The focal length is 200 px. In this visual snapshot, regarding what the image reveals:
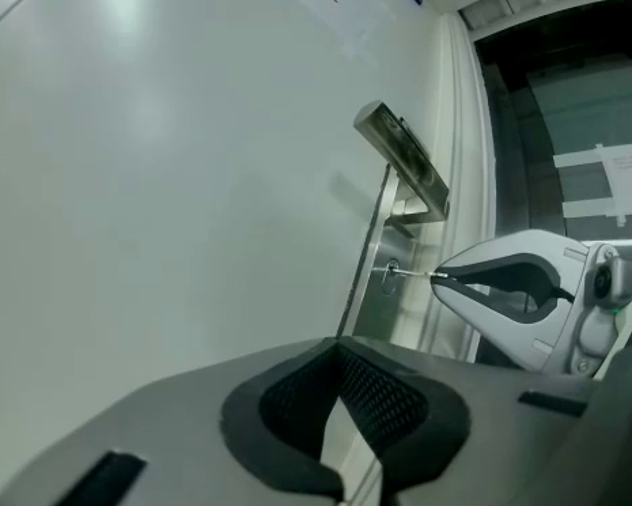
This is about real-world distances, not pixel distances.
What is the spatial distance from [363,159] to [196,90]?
0.521ft

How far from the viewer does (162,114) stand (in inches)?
4.05

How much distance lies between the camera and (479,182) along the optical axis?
0.27 m

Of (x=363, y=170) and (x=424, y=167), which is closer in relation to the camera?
(x=424, y=167)

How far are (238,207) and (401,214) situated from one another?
0.15 m

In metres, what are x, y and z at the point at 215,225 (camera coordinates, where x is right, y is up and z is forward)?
(-0.066, 0.017, 0.128)

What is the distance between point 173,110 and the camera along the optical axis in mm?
106

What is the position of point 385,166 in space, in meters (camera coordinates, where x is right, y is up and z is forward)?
(0.077, 0.097, 0.209)

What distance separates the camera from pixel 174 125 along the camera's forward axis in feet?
0.35

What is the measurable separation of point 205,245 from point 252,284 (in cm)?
4.1

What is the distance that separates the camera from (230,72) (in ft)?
0.40

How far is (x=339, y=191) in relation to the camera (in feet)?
0.58

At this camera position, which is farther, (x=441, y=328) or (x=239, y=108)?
(x=441, y=328)

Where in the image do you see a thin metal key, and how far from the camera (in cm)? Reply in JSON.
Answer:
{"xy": [402, 272], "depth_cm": 21.2}

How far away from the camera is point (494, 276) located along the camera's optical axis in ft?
0.40

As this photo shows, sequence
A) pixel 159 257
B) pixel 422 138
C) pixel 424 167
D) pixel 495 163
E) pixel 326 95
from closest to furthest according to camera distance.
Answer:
pixel 159 257 < pixel 424 167 < pixel 326 95 < pixel 422 138 < pixel 495 163

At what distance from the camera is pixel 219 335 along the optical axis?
130 mm

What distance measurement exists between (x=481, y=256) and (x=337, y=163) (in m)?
0.14
